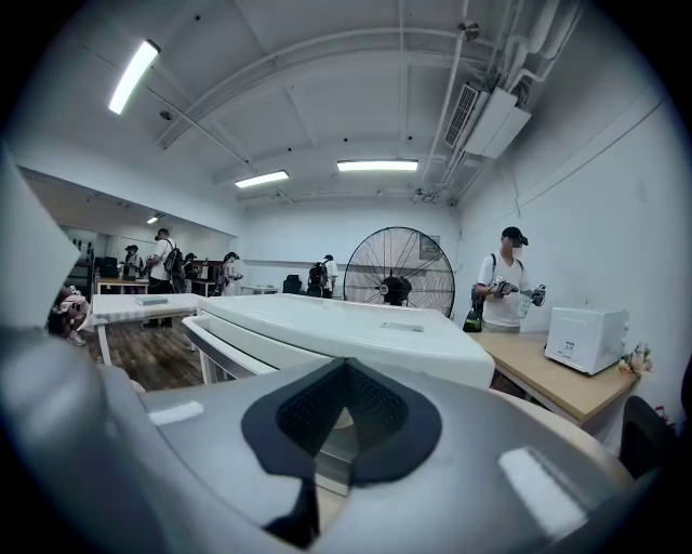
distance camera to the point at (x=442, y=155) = 2.16 metres
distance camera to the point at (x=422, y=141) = 2.13 metres
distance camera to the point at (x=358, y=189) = 3.75 metres
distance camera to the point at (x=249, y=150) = 2.48 metres
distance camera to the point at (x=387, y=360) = 0.14 metres
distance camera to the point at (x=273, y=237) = 4.27 metres
